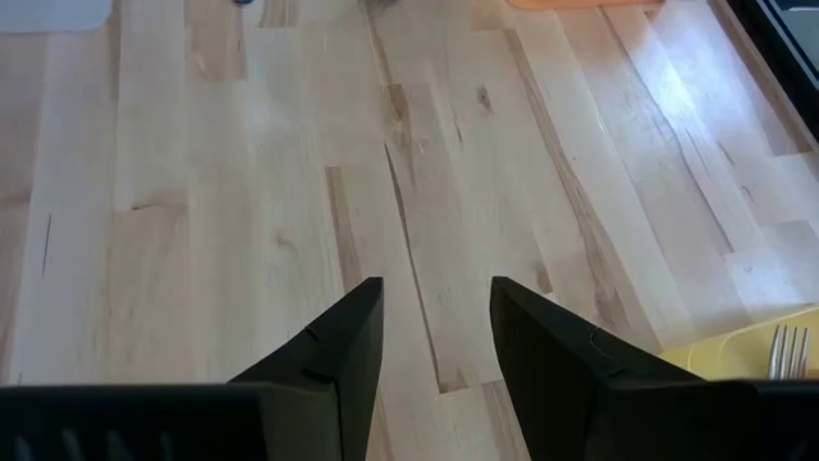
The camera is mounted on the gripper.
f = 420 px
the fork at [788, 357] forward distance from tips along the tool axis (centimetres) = 12.5
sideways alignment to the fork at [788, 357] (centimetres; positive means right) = 23.5
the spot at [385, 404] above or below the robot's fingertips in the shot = below
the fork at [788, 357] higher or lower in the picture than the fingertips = lower
